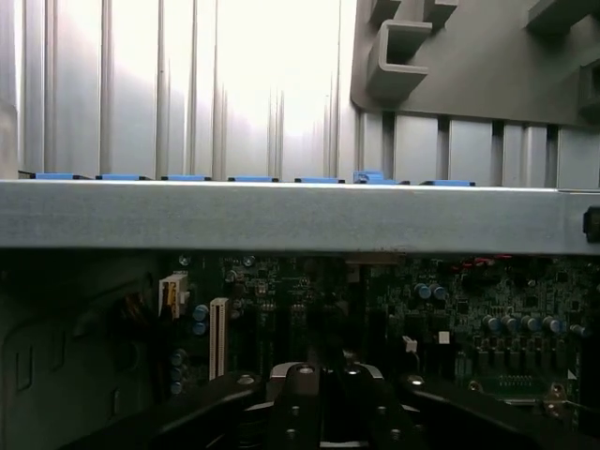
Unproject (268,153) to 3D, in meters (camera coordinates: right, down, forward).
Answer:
(-0.021, -0.053, 0.257)

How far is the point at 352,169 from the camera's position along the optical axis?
0.259 metres

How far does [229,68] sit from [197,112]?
1.49 inches

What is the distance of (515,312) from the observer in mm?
244

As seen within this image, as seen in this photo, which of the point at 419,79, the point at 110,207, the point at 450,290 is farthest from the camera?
the point at 450,290

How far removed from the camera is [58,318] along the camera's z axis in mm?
140

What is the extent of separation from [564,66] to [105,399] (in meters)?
0.350

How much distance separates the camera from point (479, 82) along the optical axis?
0.835 feet

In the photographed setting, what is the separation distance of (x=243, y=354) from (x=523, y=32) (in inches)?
11.53

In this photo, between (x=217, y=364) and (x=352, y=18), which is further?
(x=352, y=18)

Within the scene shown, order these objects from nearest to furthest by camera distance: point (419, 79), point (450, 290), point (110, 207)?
1. point (110, 207)
2. point (419, 79)
3. point (450, 290)

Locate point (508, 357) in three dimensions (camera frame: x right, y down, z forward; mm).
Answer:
(138, 84, 241)

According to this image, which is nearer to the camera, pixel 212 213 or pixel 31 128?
pixel 212 213

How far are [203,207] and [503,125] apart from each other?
250 mm

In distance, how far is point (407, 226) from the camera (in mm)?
91

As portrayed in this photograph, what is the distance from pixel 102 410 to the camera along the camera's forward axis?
6.86 inches

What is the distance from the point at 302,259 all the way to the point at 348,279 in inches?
1.29

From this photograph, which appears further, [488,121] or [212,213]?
[488,121]

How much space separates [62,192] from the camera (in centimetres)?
9.0

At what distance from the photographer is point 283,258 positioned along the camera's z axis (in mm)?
242

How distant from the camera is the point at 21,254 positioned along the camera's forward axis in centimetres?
11.9

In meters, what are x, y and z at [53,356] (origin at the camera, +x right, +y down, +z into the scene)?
(-0.092, 0.048, 0.138)

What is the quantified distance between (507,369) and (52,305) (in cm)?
26.3
